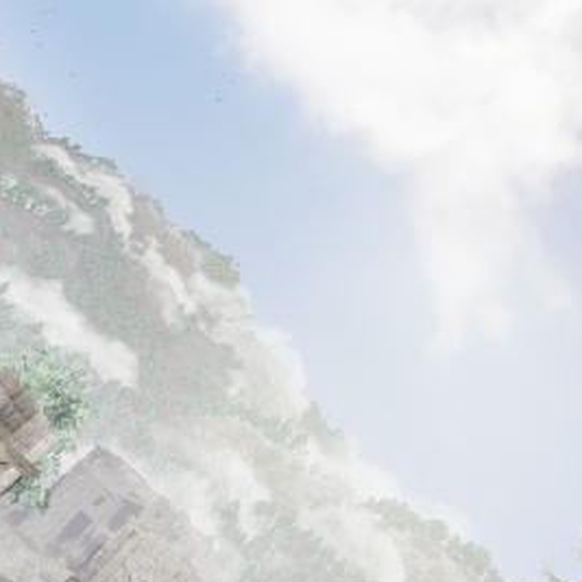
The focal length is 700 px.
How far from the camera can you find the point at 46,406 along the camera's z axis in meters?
37.7

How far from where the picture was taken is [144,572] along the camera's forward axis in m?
43.5

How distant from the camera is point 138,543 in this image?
144 ft

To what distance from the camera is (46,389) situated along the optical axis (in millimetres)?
38152

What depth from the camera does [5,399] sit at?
2129 cm

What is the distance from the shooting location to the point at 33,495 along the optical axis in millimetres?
34036

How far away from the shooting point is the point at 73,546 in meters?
78.8

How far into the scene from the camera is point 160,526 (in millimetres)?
84682

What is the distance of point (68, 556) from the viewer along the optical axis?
81.4 meters
